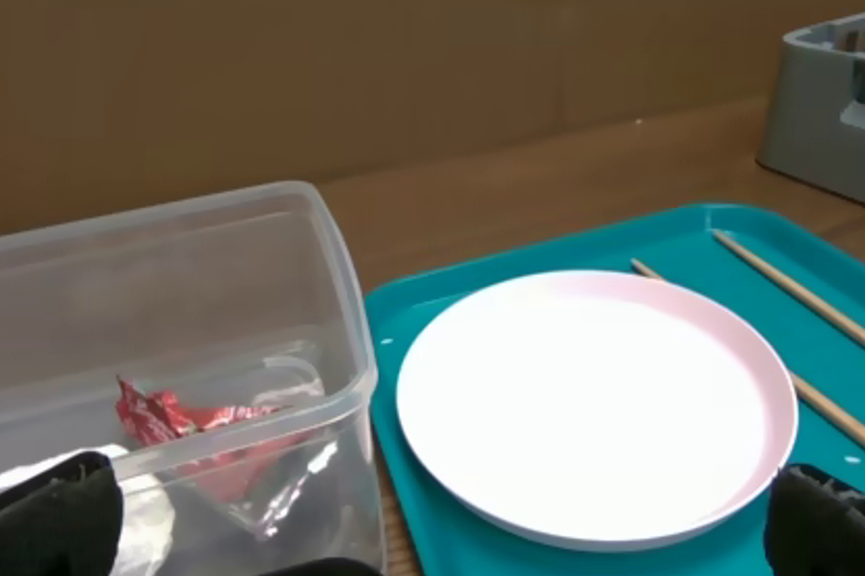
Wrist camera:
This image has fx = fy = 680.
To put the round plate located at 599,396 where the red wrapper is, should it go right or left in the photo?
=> left
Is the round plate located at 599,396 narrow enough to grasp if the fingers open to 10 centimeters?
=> no
